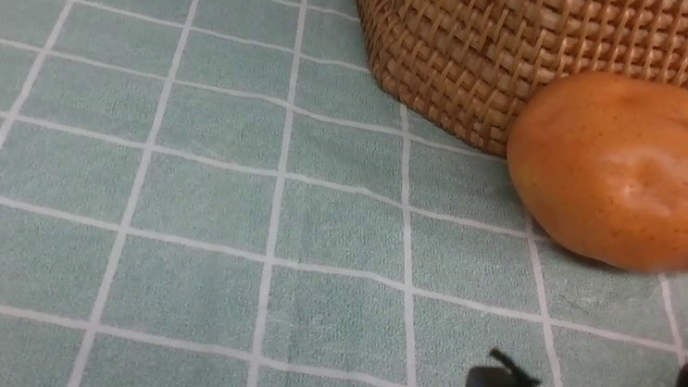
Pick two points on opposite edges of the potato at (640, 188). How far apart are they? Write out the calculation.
Actual span: about 6.8 cm
Edges: (623, 270), (662, 83)
Apparent span = sqrt((662 - 623)^2 + (270 - 83)^2) = 191 px
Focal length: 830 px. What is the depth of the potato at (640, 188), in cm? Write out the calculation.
Distance = focal length * actual span / apparent span = 830 * 6.8 / 191 = 29.5 cm
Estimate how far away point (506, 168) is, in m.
0.336
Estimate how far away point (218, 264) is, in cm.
27.1
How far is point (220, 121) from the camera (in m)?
0.321
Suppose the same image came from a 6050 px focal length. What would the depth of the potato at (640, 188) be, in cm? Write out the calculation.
Distance = focal length * actual span / apparent span = 6050 * 6.8 / 191 = 215.4 cm
